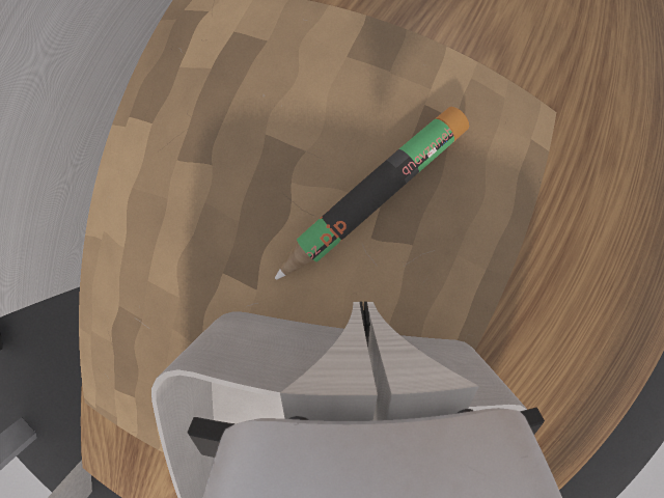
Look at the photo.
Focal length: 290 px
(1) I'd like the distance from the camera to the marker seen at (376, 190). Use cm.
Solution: 15.3
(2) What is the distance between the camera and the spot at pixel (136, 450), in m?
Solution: 0.211
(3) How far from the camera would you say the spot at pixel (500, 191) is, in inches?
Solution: 6.6
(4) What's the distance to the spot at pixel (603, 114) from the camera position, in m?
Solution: 0.155
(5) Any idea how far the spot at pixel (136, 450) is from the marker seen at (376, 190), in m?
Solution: 0.346
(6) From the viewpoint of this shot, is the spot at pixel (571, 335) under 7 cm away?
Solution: no
